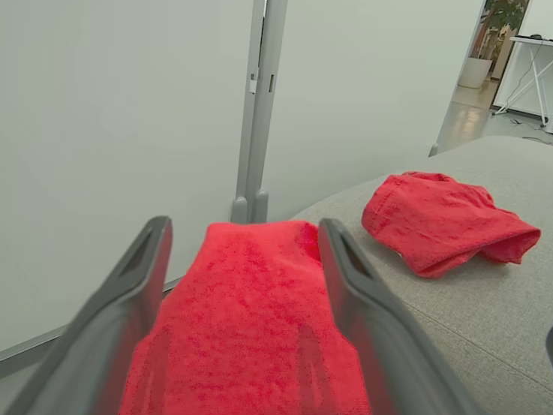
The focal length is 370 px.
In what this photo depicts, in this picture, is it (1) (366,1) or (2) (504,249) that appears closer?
(2) (504,249)

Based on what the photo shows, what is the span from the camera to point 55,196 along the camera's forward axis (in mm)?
504

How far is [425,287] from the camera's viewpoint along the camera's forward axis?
43.1 cm

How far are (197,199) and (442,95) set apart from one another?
1.025m

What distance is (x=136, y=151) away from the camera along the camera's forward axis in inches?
22.61

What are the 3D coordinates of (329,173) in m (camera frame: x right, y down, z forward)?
(0.142, -0.093, 1.023)

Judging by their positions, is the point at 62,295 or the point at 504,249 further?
the point at 62,295

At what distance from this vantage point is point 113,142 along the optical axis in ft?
1.767

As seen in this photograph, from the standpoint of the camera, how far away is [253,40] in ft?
2.174

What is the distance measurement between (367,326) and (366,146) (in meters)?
1.081

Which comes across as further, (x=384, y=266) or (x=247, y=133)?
(x=247, y=133)

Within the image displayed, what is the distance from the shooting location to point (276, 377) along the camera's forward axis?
108 mm

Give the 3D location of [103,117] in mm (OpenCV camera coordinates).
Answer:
(-253, -134, 513)

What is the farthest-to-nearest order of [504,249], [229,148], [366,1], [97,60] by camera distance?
[366,1] > [229,148] > [97,60] > [504,249]

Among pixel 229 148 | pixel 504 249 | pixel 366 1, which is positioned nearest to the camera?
pixel 504 249

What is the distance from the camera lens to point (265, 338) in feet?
0.373

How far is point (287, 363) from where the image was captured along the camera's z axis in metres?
0.110

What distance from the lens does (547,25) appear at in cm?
309.2

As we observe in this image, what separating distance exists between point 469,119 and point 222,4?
3.205 meters

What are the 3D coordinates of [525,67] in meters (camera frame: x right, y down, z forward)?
(2.102, -1.184, 3.271)

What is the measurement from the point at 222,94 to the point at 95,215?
0.307m

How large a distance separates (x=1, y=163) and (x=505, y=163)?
0.966 metres

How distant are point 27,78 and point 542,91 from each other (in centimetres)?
380.1
